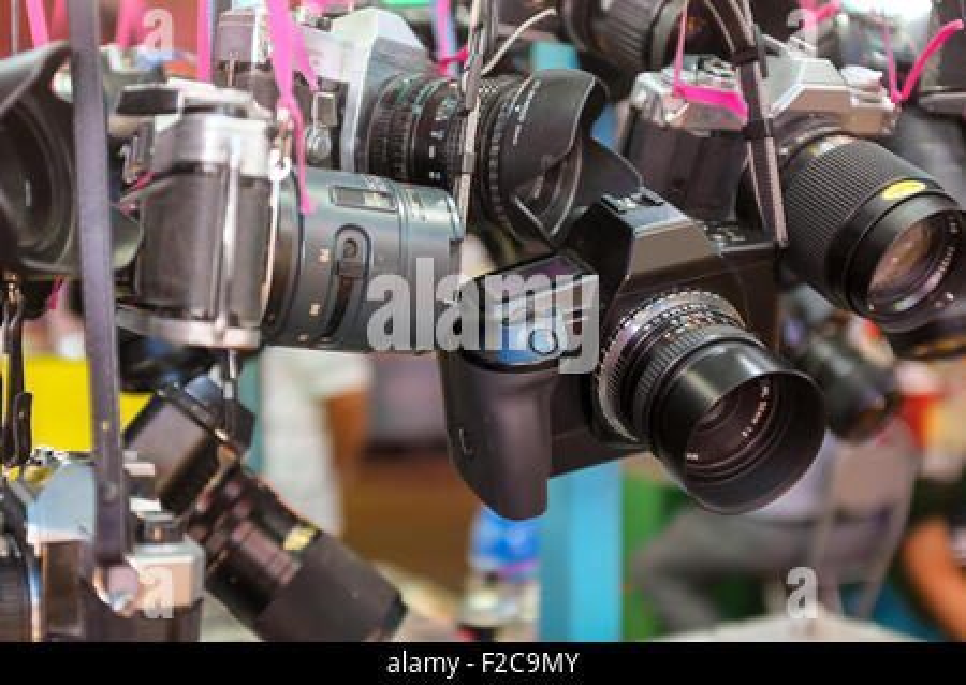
A ruler laid along the telephoto lens at (256, 529) would read about 140 millimeters.
The physical width of the lens hood at (554, 155) comes out to 71 millimeters.
The camera grip at (501, 432) is roughly 42 millimeters across.
The lens focus ring at (836, 202) has a depth from the camera of 755 millimeters.
The maximum extent of the lens focus ring at (836, 202) is roughly 63 millimeters.
The estimate for the length of the black camera at (638, 370) is 144 millimeters.
Along the camera's viewing axis, the black camera at (638, 370) is 725 millimeters out.
